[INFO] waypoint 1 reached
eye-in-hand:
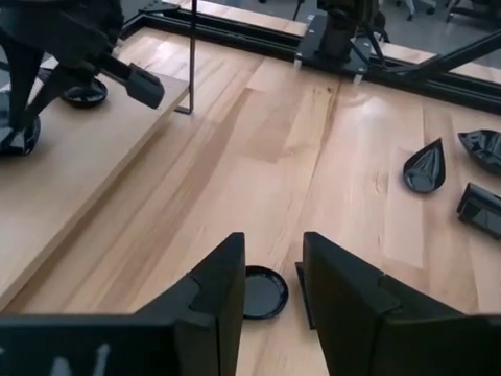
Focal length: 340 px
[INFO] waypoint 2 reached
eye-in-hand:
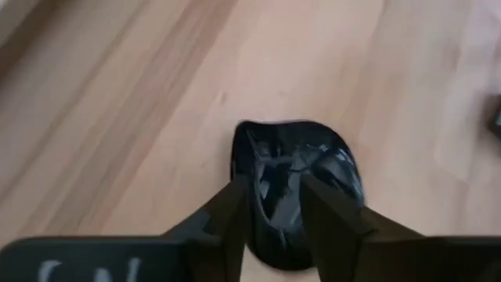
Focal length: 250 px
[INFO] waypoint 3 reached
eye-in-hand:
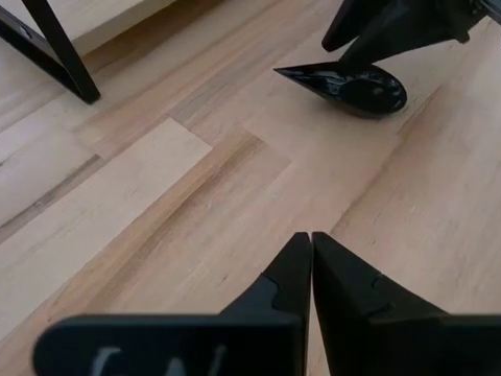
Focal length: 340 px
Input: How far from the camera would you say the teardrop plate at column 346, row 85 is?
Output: 8.9 inches
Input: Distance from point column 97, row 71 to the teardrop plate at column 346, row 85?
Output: 7.3 inches
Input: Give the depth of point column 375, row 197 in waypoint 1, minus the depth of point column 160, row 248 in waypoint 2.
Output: 14.6 inches
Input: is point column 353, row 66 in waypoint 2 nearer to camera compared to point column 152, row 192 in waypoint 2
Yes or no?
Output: no
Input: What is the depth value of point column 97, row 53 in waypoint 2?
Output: 6.0 inches
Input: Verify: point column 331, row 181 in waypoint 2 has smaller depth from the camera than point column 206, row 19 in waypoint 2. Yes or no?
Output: yes
